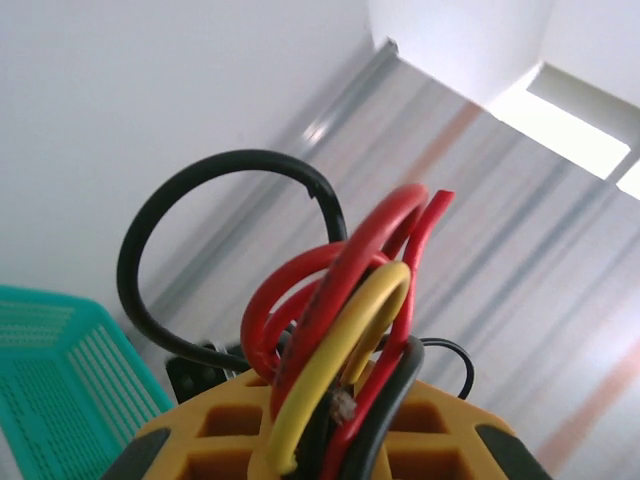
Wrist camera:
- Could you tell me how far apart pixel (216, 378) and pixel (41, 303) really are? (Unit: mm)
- 524 mm
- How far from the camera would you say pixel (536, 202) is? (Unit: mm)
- 783 mm
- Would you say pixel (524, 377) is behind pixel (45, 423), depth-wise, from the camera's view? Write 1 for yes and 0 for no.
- 1
